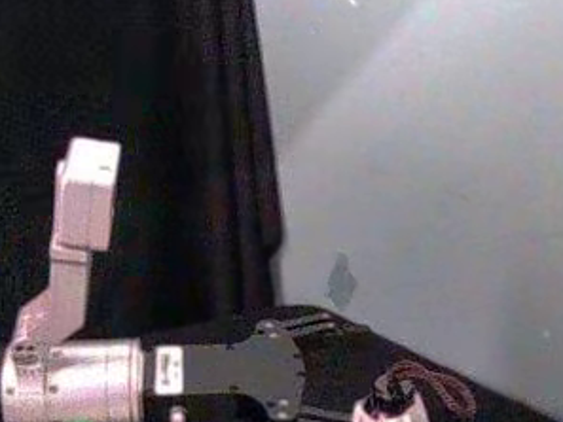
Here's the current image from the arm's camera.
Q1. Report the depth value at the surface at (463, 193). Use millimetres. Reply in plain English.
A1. The surface at (463, 193) sits about 720 millimeters away.

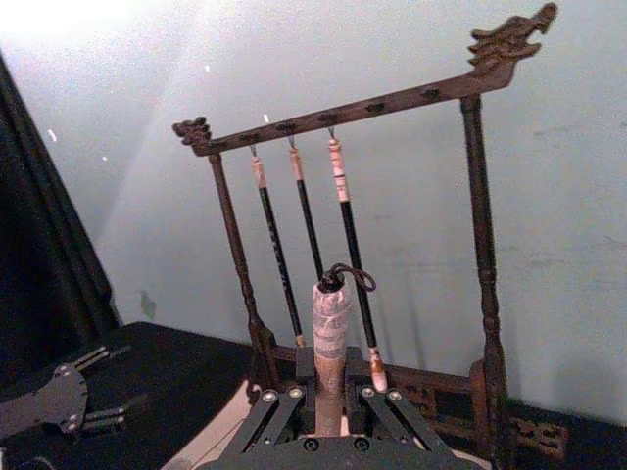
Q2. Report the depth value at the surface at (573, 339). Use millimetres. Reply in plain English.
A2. The surface at (573, 339) sits about 374 millimeters away.

